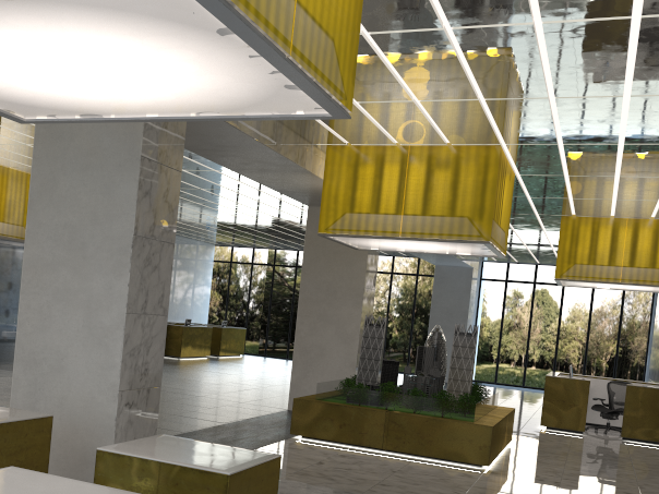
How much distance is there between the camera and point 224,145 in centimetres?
1675

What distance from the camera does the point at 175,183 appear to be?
1290cm

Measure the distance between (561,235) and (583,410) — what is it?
4.81m

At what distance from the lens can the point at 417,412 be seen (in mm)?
19292

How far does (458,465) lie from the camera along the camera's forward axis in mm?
18950

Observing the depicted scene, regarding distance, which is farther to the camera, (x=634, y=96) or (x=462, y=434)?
(x=462, y=434)

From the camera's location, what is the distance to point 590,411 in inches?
1243

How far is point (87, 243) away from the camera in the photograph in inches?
467

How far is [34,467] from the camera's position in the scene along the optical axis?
972 cm

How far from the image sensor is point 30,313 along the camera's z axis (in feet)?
39.3

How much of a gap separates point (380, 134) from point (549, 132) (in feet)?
8.74

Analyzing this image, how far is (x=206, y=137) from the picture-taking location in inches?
633

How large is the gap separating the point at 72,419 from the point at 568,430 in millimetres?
19428

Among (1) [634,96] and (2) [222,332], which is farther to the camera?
(2) [222,332]

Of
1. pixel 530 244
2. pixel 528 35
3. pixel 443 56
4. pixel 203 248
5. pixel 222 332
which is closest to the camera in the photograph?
pixel 528 35

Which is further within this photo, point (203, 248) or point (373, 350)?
point (203, 248)

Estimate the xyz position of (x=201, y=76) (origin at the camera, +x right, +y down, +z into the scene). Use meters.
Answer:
(-0.87, -1.19, 6.67)

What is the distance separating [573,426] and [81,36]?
24.7 meters

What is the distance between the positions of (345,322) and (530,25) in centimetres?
1435

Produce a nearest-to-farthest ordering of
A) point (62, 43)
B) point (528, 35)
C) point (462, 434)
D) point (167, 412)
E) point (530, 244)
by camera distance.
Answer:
point (62, 43) → point (528, 35) → point (462, 434) → point (167, 412) → point (530, 244)

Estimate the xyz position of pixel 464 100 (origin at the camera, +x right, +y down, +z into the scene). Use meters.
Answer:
(1.84, -2.12, 15.23)

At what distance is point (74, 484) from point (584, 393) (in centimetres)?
2343

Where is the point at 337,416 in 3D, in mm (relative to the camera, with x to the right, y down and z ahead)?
(157, 3342, 19274)
